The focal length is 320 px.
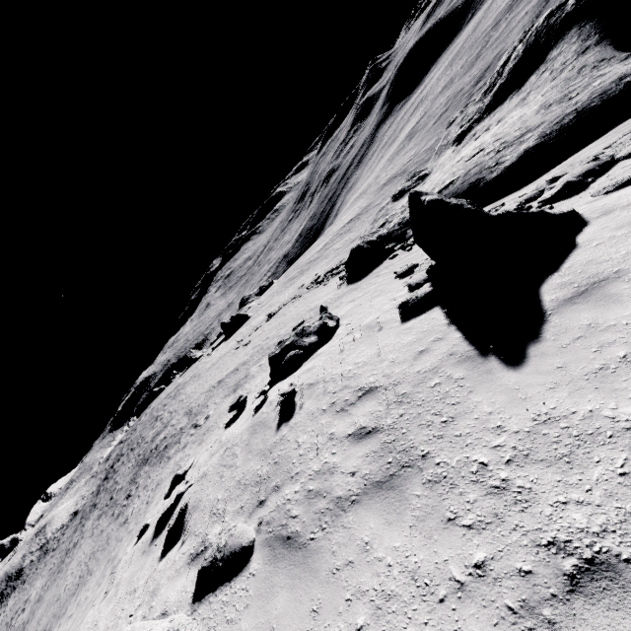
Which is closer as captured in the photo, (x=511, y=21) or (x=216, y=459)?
(x=216, y=459)

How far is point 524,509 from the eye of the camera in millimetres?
3186

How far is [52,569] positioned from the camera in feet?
99.4

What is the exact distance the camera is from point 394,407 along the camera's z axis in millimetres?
5562

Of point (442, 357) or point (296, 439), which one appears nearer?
point (442, 357)

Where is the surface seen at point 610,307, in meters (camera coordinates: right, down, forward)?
(4.25, -0.12, 4.54)

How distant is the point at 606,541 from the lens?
8.68 feet

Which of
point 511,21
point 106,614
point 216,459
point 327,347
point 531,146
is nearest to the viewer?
point 106,614

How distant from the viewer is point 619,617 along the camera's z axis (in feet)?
7.50

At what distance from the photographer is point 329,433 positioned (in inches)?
240

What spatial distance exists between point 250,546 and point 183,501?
4.65m

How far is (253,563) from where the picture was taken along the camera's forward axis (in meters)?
4.67

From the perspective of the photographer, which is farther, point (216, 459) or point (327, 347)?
point (327, 347)

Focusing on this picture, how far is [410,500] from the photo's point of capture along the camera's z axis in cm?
398

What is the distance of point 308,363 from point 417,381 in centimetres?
497

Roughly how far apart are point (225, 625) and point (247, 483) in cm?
264

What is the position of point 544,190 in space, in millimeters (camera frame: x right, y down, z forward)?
(8350, -4543, 11492)

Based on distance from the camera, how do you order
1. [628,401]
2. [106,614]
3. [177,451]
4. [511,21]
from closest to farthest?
[628,401]
[106,614]
[177,451]
[511,21]

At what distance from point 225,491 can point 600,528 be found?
673 cm

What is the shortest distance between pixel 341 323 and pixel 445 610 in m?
9.81

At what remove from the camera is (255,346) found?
26016 mm

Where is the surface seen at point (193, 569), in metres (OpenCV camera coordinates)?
(-2.13, 4.44, 5.52)

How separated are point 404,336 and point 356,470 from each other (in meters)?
3.55
